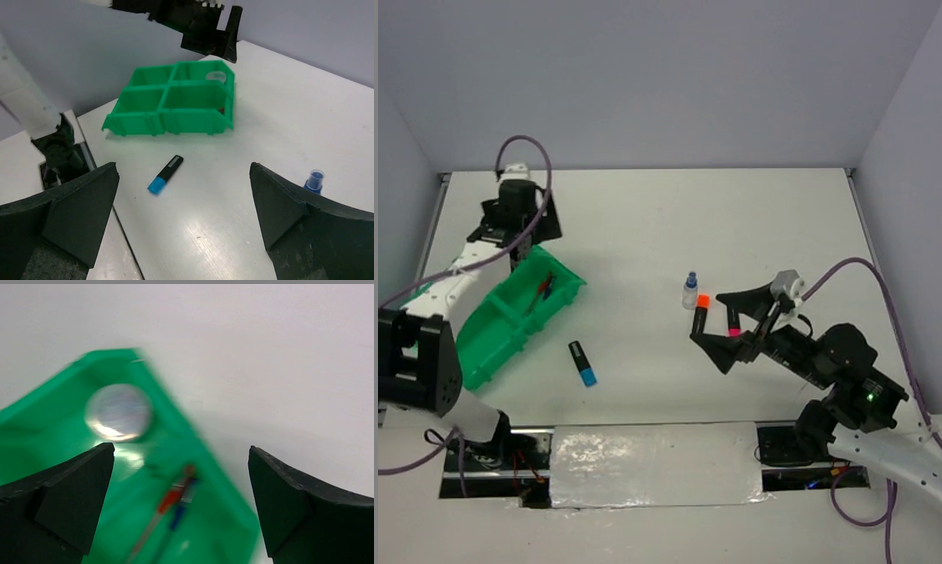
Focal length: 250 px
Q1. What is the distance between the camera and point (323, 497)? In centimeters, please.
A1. 7.1

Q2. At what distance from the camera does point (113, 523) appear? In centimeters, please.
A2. 28.4

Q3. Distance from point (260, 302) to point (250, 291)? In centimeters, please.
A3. 1.9

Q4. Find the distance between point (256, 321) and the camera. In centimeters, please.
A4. 31.0

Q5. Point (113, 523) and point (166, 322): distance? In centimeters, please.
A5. 24.9

